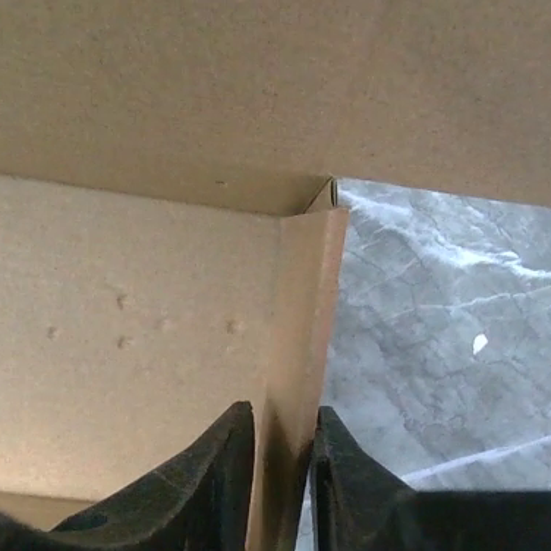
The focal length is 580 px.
**If the camera pans right, will the box at x=84, y=223 drift toward the middle of the frame?**
No

**If this picture were projected onto a screen, which side would the box at x=84, y=223 be on for the audience in front: left or right?**
Left

